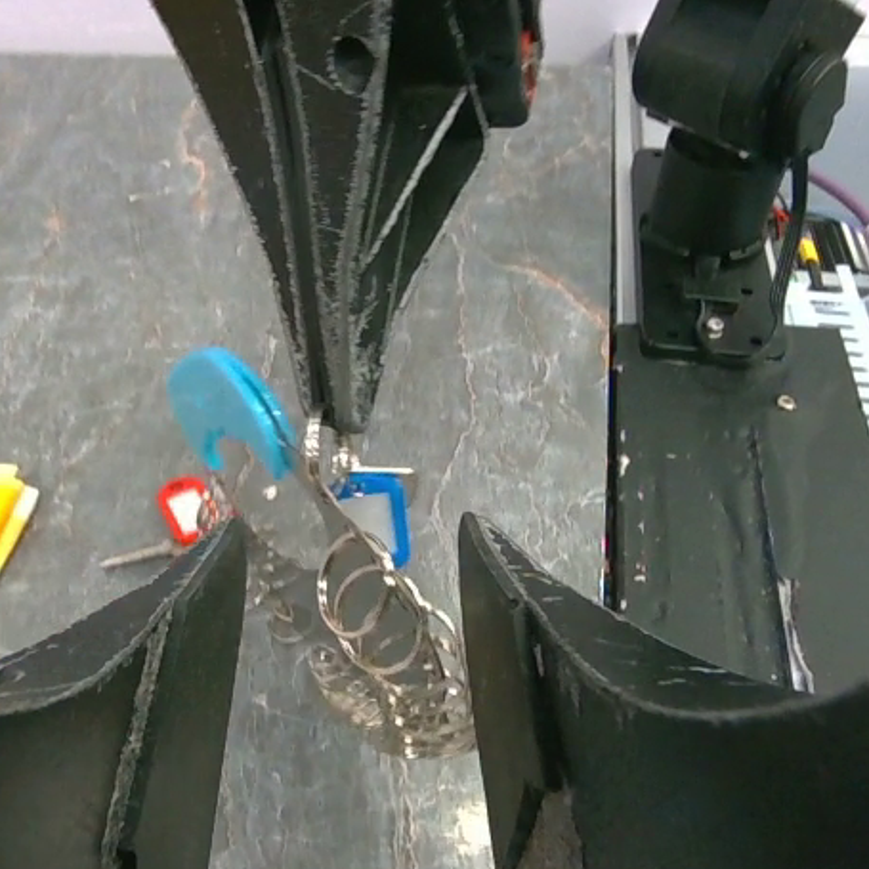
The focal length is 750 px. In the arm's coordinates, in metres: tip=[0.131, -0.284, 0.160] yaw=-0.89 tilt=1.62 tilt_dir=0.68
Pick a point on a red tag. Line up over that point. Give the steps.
Red tag: at (182, 497)
Spot straight below the gripper: (361, 583)
Error right in the picture ≈ -0.092 m
Error up in the picture ≈ 0.120 m
Picture right, in the arm's axes = (cos(yaw), sin(yaw)) = (cos(-0.89), sin(-0.89)) = (0.629, -0.777)
Picture up, in the arm's axes = (-sin(yaw), cos(yaw)) = (0.777, 0.629)
Move = error right × picture right + error up × picture up = -0.092 × (0.629, -0.777) + 0.120 × (0.777, 0.629) = (0.035, 0.147) m
Target = tip + move = (0.131, -0.284) + (0.035, 0.147) = (0.166, -0.137) m
Length of the move = √(0.035² + 0.147²) = 0.151 m
Lined up before moving (within 0.02 m)? 0.151 ≥ 0.02, so no
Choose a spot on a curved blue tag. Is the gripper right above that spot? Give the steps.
Curved blue tag: at (220, 400)
Spot straight below the gripper: (361, 583)
Error right in the picture ≈ -0.034 m
Error up in the picture ≈ 0.048 m
Picture right, in the arm's axes = (cos(yaw), sin(yaw)) = (cos(-0.89), sin(-0.89)) = (0.629, -0.777)
Picture up, in the arm's axes = (-sin(yaw), cos(yaw)) = (0.777, 0.629)
Move = error right × picture right + error up × picture up = -0.034 × (0.629, -0.777) + 0.048 × (0.777, 0.629) = (0.016, 0.057) m
Target = tip + move = (0.131, -0.284) + (0.016, 0.057) = (0.147, -0.227) m
Length of the move = √(0.016² + 0.057²) = 0.059 m
Lined up (within 0.02 m)? 0.059 ≥ 0.02, so no
